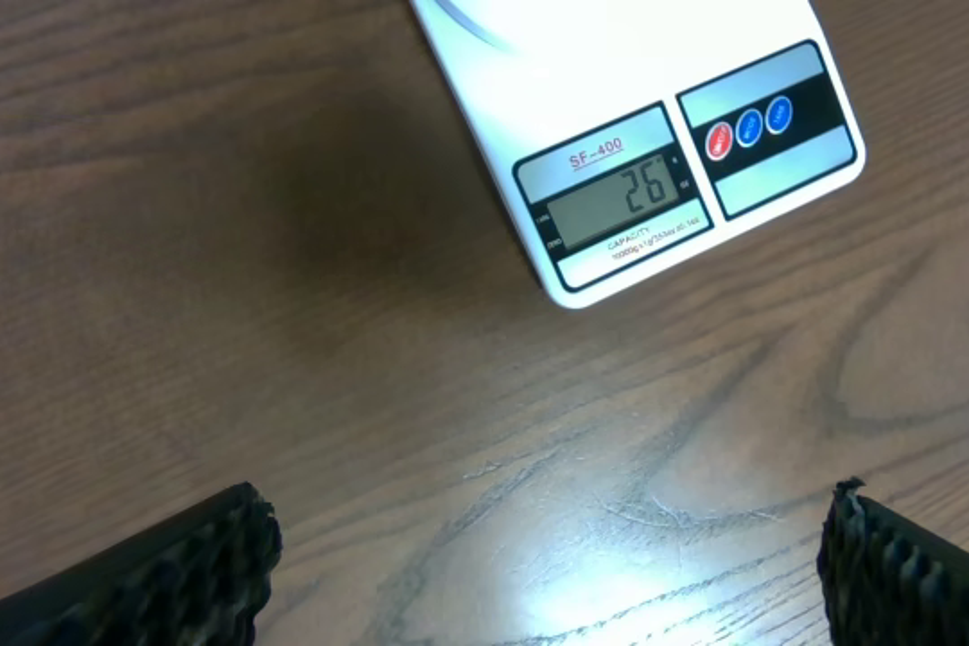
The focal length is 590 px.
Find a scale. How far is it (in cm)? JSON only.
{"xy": [659, 110], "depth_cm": 23.3}
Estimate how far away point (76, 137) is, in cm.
22.6
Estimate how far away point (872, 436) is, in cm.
25.7
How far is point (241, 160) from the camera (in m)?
0.23
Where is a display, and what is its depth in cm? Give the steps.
Pixel: (630, 194)
Edges: (557, 226), (670, 176)
Span in the image = √((670 - 557)² + (226 - 176)²) = 124 px
True span ≈ 5.1 cm
Depth = focal length · true span / span in the image = 590 · 5.1 / 124 = 24.3 cm
